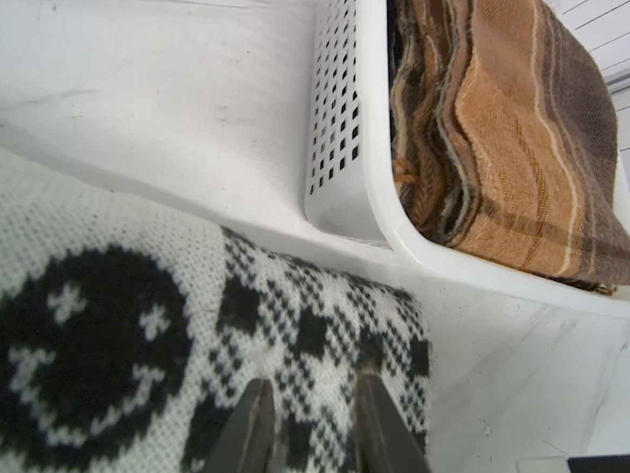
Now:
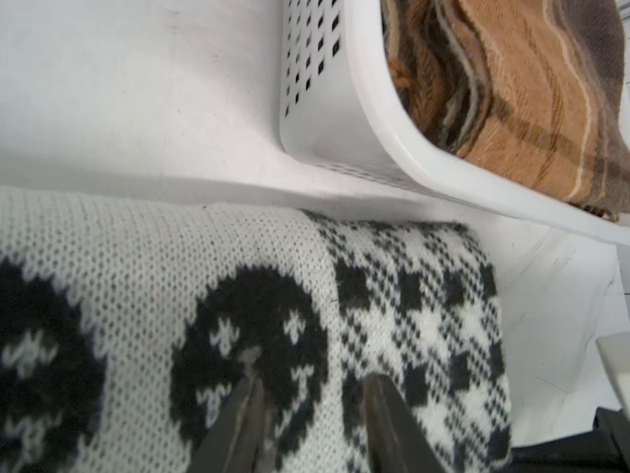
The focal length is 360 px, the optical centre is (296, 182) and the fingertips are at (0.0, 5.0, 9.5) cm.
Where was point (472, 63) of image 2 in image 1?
[465, 169]
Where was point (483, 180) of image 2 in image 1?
[472, 265]
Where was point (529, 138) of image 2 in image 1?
[516, 227]
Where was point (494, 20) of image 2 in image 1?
[488, 123]
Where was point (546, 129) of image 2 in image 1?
[532, 219]
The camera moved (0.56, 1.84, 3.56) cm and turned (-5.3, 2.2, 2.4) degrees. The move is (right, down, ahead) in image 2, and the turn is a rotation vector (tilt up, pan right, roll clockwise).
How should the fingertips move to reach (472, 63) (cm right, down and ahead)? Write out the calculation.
Match in image 1: (465, 169)
Lens distortion: small, but non-square pixels can throw off triangulation
Depth ~ 14.7 cm
Right of the camera ~ 7.2 cm
Down from the camera ~ -4.6 cm
Offset = (right, down, depth) - fingertips = (7.2, -4.6, 14.7) - (0.0, 5.0, 9.5) = (7.2, -9.6, 5.2) cm
Between the fingers? no
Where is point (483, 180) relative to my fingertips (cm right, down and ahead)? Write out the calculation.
Match in image 1: (472, 265)
Lens distortion: small, but non-square pixels can throw off triangulation
Depth ~ 13.4 cm
Right of the camera = (x - centre x) * depth / focal length = (483 - 296) * 13.4 / 360 = 7.0 cm
Down from the camera = (y - centre y) * depth / focal length = (180 - 182) * 13.4 / 360 = -0.1 cm
Offset = (right, down, depth) - fingertips = (7.0, -0.1, 13.4) - (0.0, 5.0, 9.5) = (7.0, -5.1, 3.9) cm
Between the fingers? no
